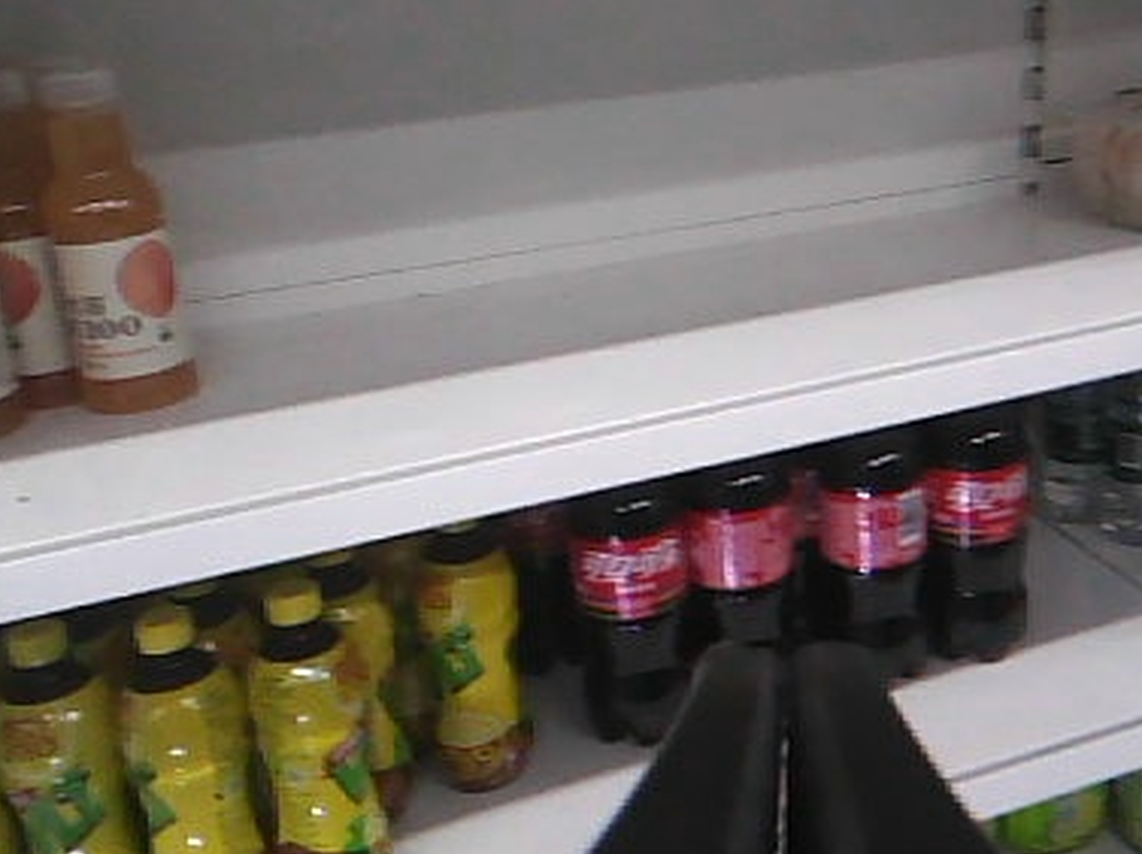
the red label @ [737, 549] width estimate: 7.1cm
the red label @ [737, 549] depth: 101.8cm
